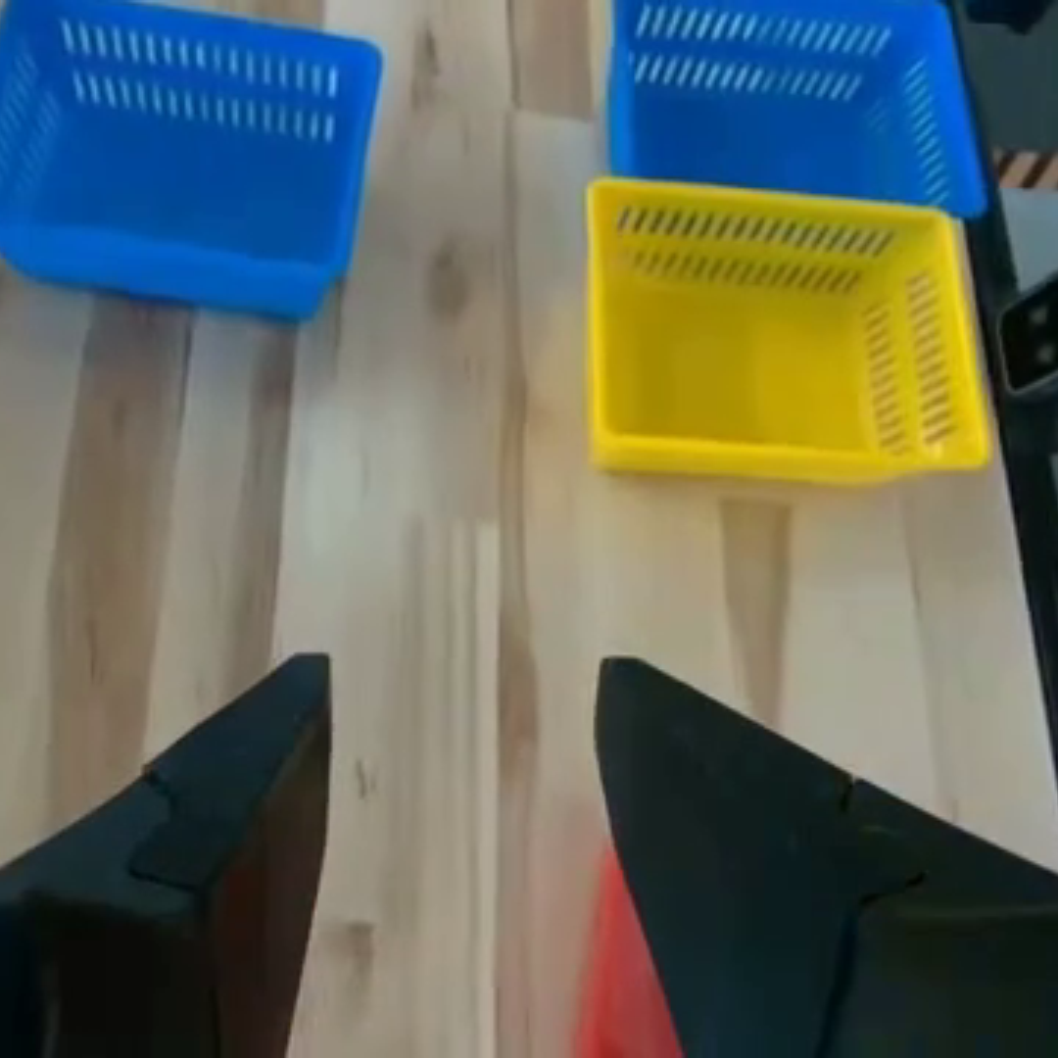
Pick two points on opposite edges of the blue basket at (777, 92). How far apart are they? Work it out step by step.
Real size ≈ 15.6 cm
Edges: (609, 108), (968, 108)
Apparent size = 968 - 609 = 359 px
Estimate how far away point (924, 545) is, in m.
0.41
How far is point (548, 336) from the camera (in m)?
0.43
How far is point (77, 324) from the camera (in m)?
0.41
